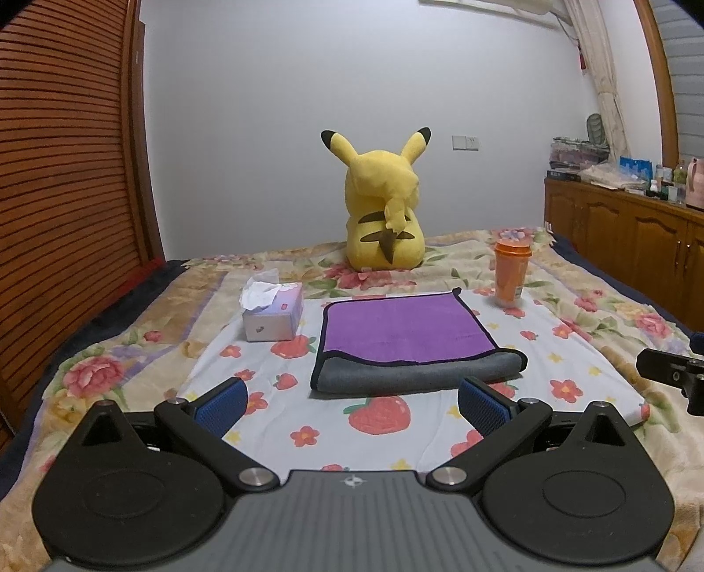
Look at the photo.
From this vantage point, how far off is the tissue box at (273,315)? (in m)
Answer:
around 0.552 m
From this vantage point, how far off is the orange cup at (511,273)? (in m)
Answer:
around 0.607 m
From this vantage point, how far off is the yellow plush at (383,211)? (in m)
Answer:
around 0.893 m
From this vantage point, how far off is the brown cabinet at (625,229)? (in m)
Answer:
around 1.148 m
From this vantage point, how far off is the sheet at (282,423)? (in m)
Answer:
around 0.377 m
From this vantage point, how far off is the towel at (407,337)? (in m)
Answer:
around 0.553 m
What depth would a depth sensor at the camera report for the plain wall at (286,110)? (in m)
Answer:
around 1.598 m
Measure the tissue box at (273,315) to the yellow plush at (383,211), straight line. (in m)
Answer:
around 0.492 m
